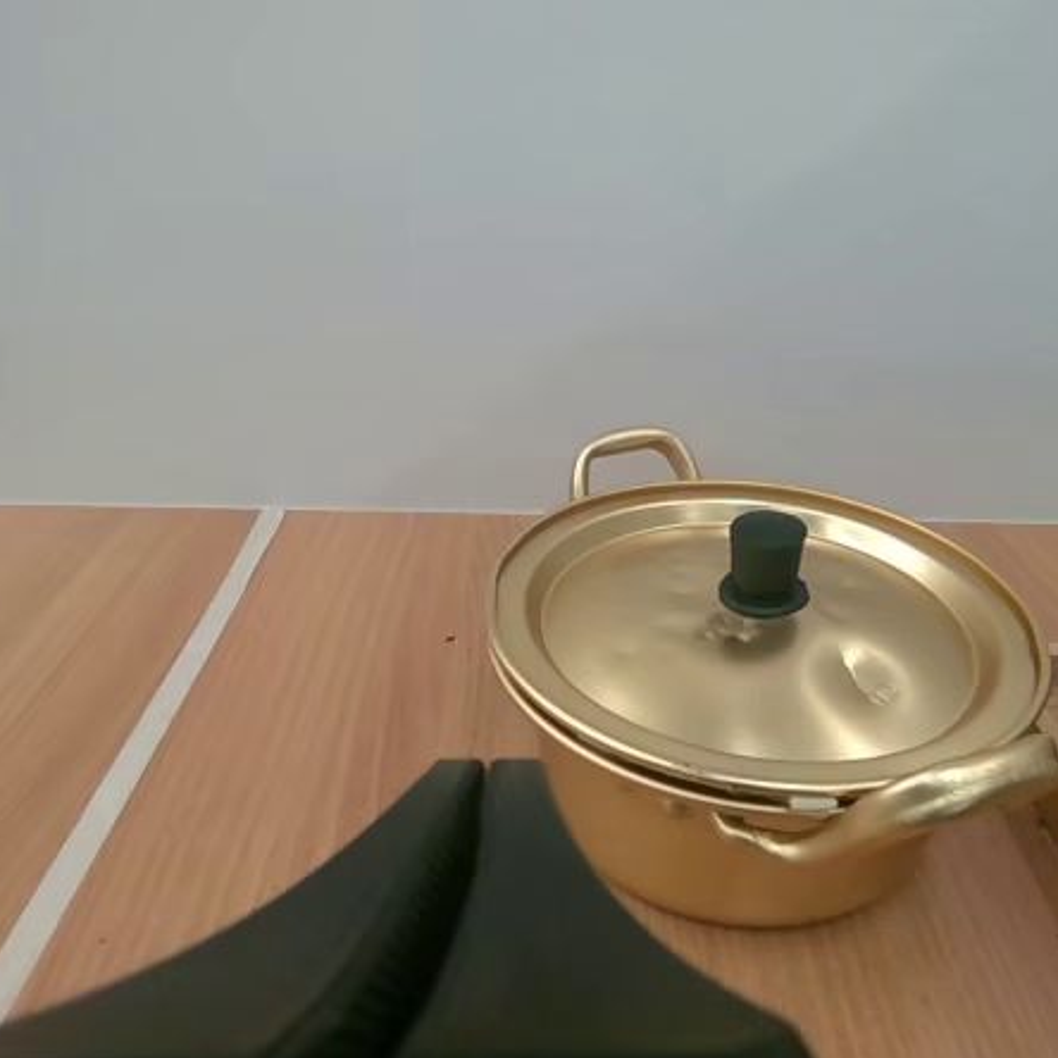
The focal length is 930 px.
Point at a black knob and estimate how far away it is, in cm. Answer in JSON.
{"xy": [763, 563], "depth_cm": 27.5}
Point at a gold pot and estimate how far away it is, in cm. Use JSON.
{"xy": [773, 713], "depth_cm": 24.6}
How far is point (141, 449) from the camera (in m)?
0.48
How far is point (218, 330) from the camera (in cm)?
44.6
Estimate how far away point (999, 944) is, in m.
0.27
